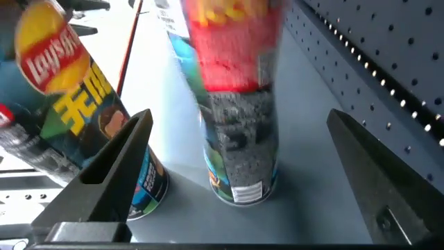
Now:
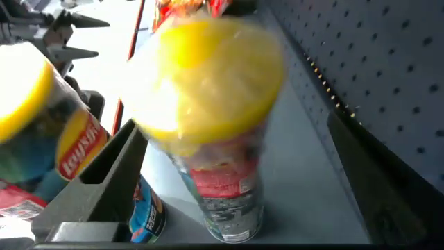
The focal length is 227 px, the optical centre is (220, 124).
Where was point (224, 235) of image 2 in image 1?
[233, 190]
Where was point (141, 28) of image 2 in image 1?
[142, 12]
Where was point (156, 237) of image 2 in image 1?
[156, 202]
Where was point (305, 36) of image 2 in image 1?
out of view
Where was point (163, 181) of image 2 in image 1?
[164, 148]
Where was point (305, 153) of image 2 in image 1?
[320, 113]
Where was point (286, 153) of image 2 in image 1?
[298, 114]
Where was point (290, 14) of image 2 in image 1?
out of view
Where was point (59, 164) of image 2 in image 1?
[21, 58]
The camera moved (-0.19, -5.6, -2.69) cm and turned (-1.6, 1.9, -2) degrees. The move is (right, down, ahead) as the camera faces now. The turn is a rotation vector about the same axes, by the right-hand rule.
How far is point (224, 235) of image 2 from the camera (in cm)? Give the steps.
In image 1: (233, 190)
Lens distortion: small
Corrected for the turn = (233, 190) rotated by (1.6, -1.9, 2) degrees = (223, 183)
Parallax in y = 183 − 235 = -52 px
Pixels from centre = 183 − 124 = 59 px
Depth = (focal length × move down − pixels from centre × move ahead) / parallax = (227 × (-5.6) − 59 × (-2.69)) / (-52) = (-1271.2 − (-158.71)) / (-52) = -1112.49 / (-52) = 21.4 cm
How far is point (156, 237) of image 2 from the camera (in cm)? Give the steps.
In image 1: (156, 202)
Lens distortion: small
Corrected for the turn = (156, 202) rotated by (1.6, -1.9, 2) degrees = (146, 193)
Parallax in y = 193 − 237 = -44 px
Pixels from centre = 193 − 124 = 69 px
Depth = (focal length × move down − pixels from centre × move ahead) / parallax = (227 × (-5.6) − 69 × (-2.69)) / (-44) = (-1271.2 − (-185.61)) / (-44) = -1085.59 / (-44) = 24.7 cm
